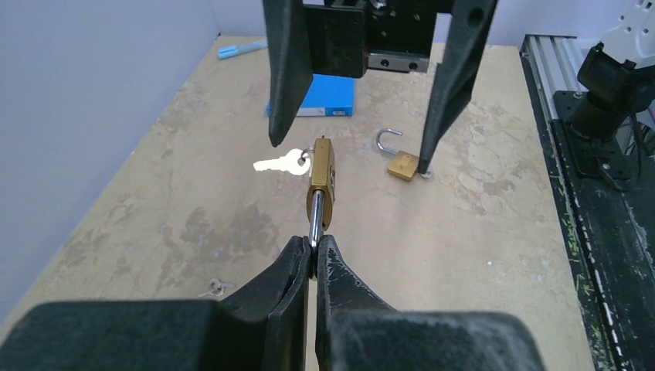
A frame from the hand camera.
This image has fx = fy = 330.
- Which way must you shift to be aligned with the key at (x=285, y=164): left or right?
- left
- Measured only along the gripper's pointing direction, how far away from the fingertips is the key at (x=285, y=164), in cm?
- roughly 32.3 centimetres
